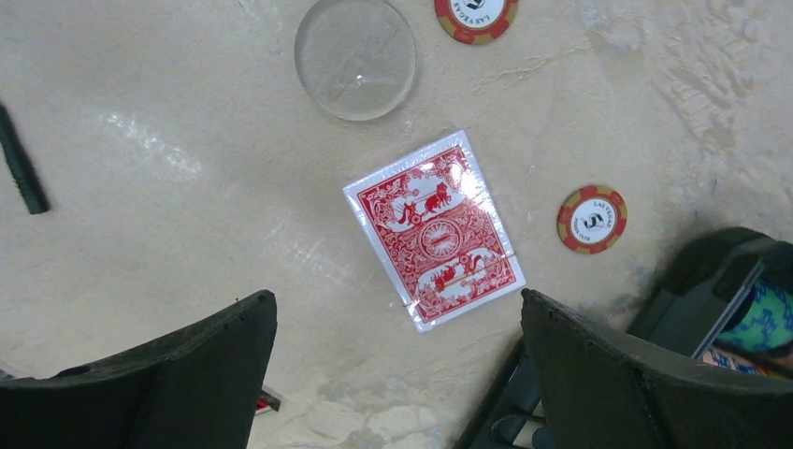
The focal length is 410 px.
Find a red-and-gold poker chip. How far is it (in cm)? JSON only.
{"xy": [592, 219], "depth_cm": 22.8}
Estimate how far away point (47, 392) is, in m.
0.051
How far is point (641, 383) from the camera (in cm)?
7.3
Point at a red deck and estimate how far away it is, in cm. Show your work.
Pixel: (434, 244)
Endpoints: (380, 259), (495, 206)
Span in the image = √((495 − 380)² + (259 − 206)²) = 127 px
True span ≈ 6.7 cm
Distance from the camera = focal length × true span ÷ span in the image = 410 × 6.7 ÷ 127 = 21.6 cm
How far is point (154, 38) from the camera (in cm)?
18.6
